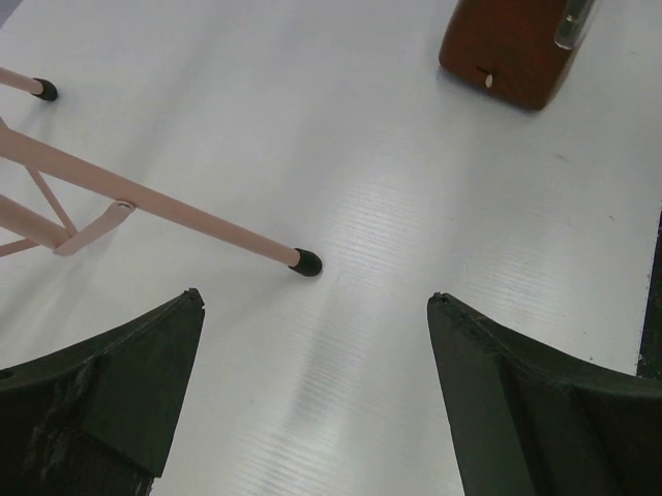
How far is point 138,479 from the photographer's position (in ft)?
0.33

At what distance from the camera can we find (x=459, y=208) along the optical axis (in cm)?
34.6

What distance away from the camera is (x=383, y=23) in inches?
16.54

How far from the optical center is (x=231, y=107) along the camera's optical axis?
15.66 inches

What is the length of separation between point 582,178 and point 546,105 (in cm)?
7.8

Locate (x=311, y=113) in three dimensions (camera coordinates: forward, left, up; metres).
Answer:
(0.389, 0.021, 0.135)

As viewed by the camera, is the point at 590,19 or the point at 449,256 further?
the point at 590,19

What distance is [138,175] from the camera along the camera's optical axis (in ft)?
1.25

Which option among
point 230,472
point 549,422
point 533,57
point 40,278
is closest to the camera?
point 549,422

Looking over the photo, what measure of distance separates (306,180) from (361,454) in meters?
0.23

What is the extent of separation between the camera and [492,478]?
0.09 m

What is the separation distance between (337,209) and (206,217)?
13.1cm

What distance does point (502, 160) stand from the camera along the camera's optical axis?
1.175 feet

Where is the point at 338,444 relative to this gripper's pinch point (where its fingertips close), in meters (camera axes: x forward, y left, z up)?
(0.143, -0.010, -0.121)

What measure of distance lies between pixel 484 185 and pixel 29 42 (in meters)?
0.51

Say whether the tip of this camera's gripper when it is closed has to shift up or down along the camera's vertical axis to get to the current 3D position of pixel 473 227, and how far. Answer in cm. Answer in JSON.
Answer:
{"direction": "up", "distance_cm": 4.0}

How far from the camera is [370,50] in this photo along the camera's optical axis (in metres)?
0.41

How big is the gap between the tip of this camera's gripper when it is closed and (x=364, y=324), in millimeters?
177

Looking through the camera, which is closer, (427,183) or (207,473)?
(207,473)

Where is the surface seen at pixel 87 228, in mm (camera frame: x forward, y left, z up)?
(252, 154, 15)

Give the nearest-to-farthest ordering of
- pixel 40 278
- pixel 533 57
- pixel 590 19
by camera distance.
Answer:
pixel 533 57 < pixel 40 278 < pixel 590 19

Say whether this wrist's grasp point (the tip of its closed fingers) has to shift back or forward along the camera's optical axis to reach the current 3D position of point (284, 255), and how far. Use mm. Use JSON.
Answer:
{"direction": "forward", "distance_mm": 154}

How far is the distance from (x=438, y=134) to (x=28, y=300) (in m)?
0.39

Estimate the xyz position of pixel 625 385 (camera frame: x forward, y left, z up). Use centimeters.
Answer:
(6.5, -4.8, -2.2)

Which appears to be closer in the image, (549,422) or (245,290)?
(549,422)

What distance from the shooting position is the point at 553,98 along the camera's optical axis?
37.5cm

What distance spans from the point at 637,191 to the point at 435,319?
12.13 inches
